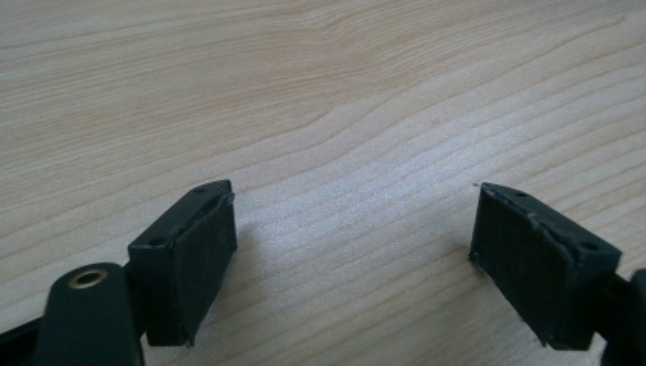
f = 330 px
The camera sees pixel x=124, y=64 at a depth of 15 cm.
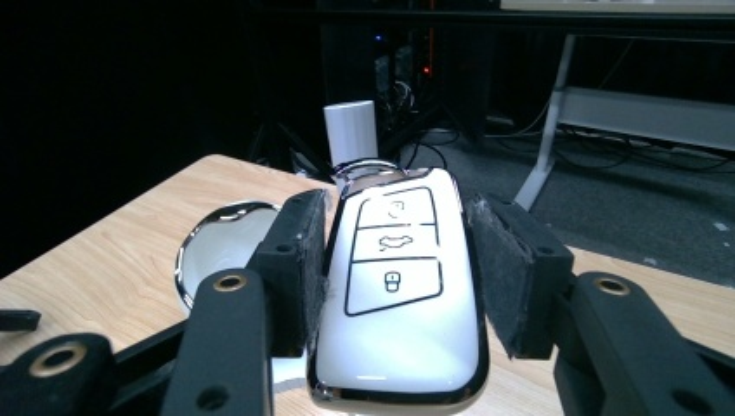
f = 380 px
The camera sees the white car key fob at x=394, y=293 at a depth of 9 cm.
